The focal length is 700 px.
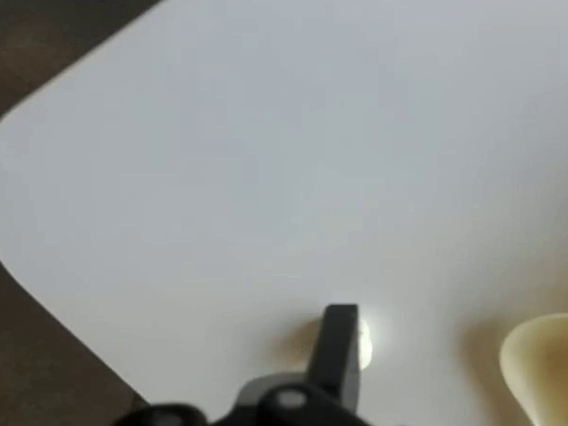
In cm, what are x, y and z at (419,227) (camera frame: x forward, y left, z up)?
(20.9, -4.1, -0.4)

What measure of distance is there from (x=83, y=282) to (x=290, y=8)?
112mm

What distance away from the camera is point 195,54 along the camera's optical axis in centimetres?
19.5

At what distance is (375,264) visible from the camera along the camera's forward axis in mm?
217

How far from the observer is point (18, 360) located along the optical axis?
4.358 ft

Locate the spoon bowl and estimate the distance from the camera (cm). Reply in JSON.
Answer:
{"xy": [557, 367], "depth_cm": 21.5}

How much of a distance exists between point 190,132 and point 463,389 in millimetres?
126

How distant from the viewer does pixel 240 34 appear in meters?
0.190

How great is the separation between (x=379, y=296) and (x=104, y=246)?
8.7 cm

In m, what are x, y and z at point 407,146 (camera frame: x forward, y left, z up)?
(0.197, -0.035, 0.019)

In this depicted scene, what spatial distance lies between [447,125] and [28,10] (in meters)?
0.924

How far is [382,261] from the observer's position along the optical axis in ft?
0.709

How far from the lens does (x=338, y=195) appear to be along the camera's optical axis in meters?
0.208

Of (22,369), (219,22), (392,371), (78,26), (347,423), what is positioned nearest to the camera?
(347,423)

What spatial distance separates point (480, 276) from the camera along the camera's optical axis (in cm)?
21.3

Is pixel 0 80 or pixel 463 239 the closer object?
pixel 463 239

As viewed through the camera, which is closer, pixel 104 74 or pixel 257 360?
pixel 104 74

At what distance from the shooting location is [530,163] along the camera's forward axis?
0.193 metres
